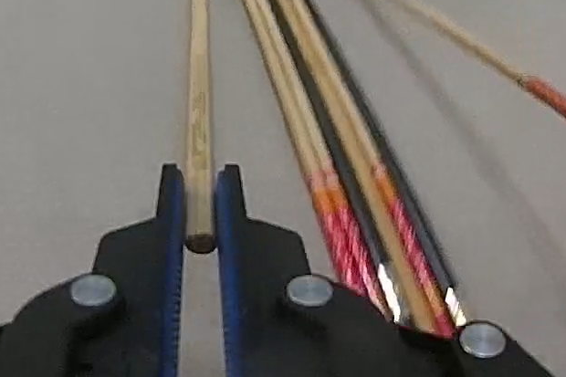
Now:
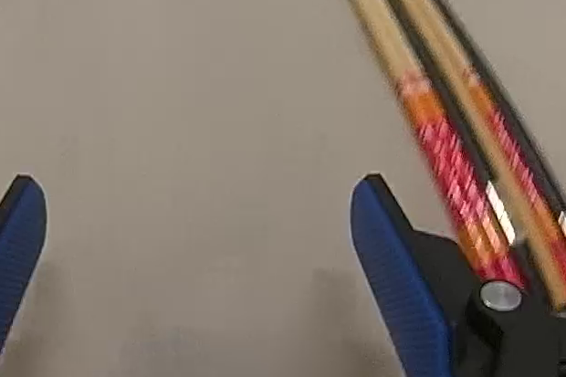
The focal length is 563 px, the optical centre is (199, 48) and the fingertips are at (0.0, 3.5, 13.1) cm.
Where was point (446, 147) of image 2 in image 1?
[345, 234]
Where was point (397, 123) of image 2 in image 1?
[307, 213]
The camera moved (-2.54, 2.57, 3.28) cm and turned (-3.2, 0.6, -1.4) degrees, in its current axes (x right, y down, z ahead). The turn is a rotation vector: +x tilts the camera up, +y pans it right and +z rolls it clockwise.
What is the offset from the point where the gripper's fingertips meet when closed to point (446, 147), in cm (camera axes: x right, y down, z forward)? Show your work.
In image 1: (345, 234)
Lens distortion: too large to triangulate
Depth by eye ≈ 15.0 cm
Right of the camera ≈ 7.2 cm
Down from the camera ≈ 2.9 cm
From the fingertips = (right, down, depth) − fingertips = (7.2, 2.9, 15.0) − (0.0, 3.5, 13.1) = (7.2, -0.6, 1.9) cm
If I closed now, would that point be between the fingertips? no
